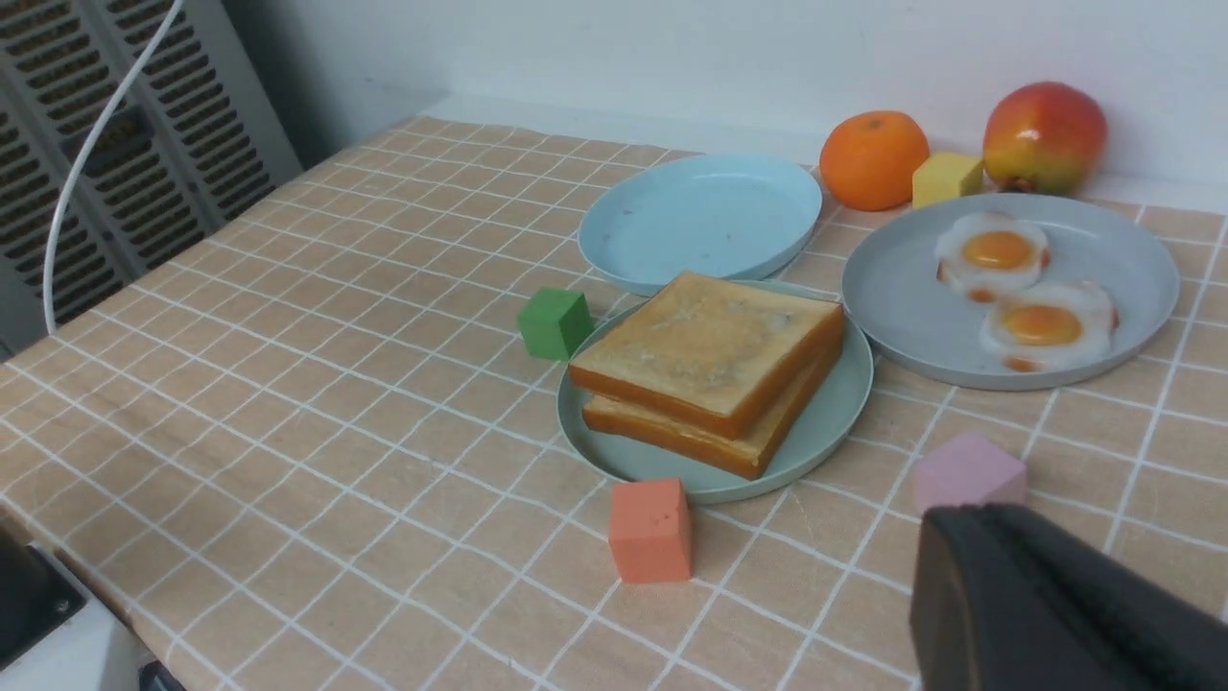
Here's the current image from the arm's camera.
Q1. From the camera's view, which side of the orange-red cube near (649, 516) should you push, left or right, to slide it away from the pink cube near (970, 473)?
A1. right

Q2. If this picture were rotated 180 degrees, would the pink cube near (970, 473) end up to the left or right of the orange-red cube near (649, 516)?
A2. left

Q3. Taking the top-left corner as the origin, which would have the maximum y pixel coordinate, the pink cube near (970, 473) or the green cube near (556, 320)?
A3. the pink cube

